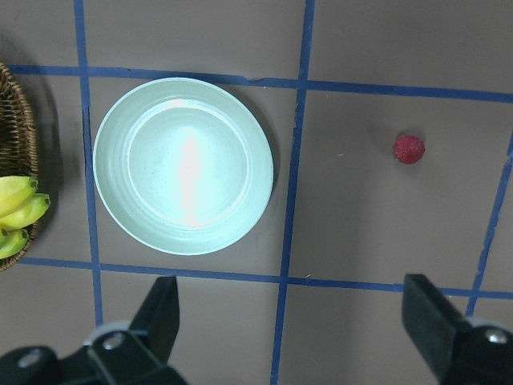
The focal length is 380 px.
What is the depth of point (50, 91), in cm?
40.9
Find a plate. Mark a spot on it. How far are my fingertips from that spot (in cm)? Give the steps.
Where the fingertips would meet: at (289, 282), depth ≈ 15.9 cm
Plate: at (182, 160), depth ≈ 41.9 cm
Forward = object depth - fingertip depth = 41.9 - 15.9 = 26.0 cm
Right of the fingertips ≈ -10.1 cm
Down from the fingertips ≈ -7.4 cm
Distance = sqrt(forward^2 + right^2 + down^2) = sqrt(26.0^2 + (-10.1)^2 + (-7.4)^2) = 28.9 cm
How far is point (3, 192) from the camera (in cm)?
34.8
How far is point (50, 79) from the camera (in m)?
0.405
